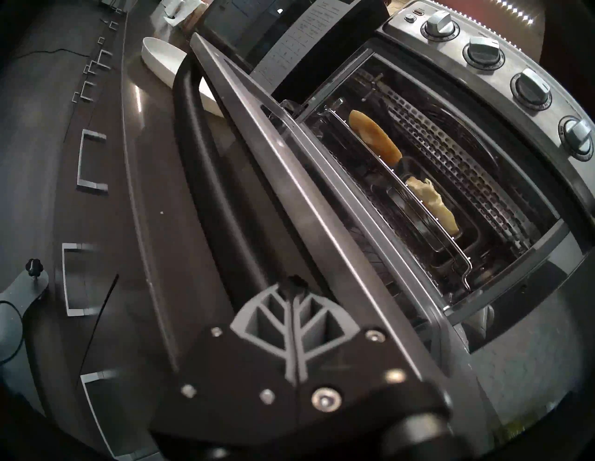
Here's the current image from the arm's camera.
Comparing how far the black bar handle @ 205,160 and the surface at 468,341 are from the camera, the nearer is the black bar handle @ 205,160.
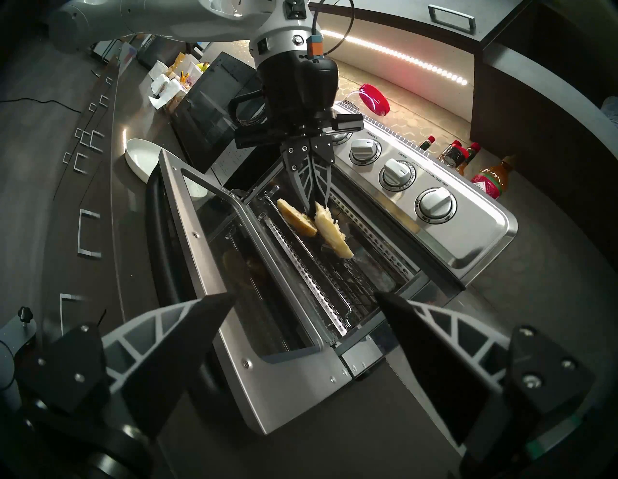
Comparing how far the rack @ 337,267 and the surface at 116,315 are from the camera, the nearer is the surface at 116,315.
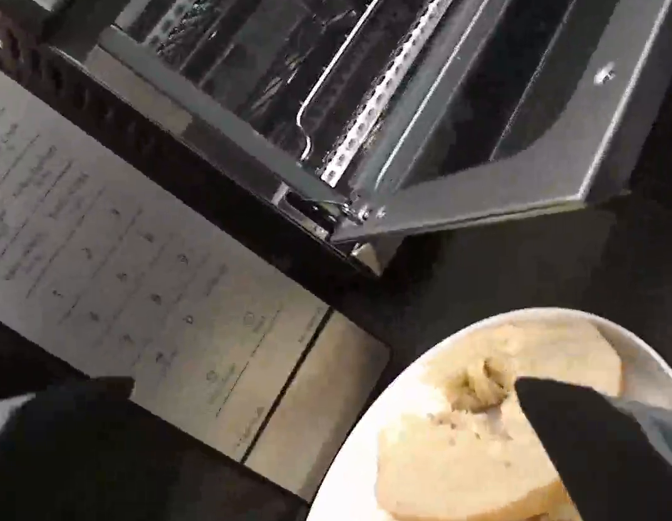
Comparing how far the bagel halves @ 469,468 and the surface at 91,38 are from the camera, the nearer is the bagel halves @ 469,468.
